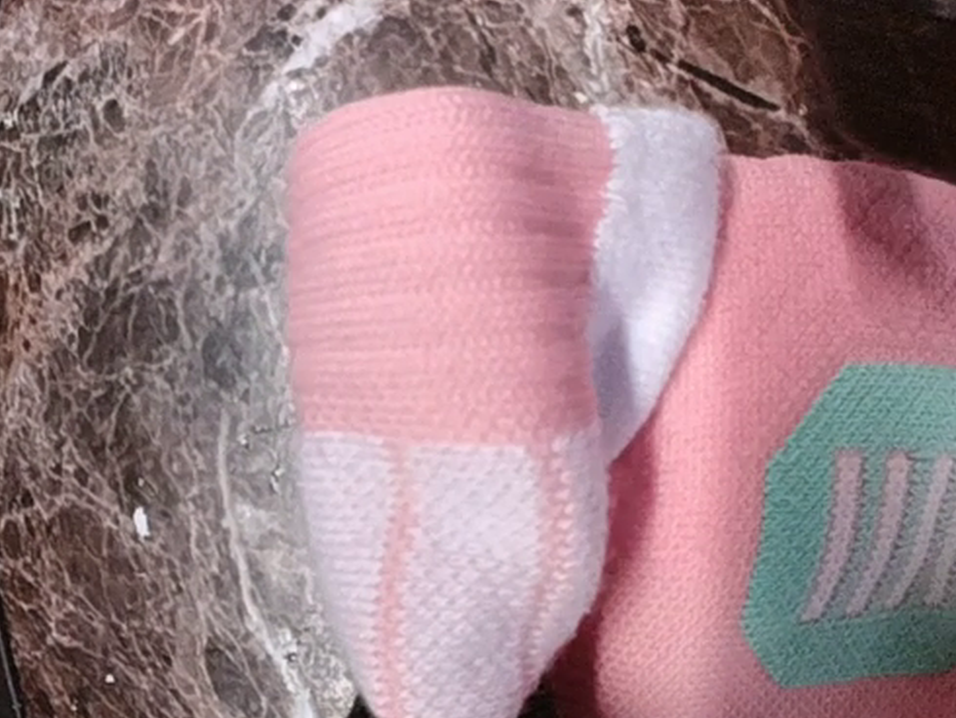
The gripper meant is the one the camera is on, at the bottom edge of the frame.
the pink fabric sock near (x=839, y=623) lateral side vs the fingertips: right
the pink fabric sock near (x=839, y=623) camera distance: 3.1 inches
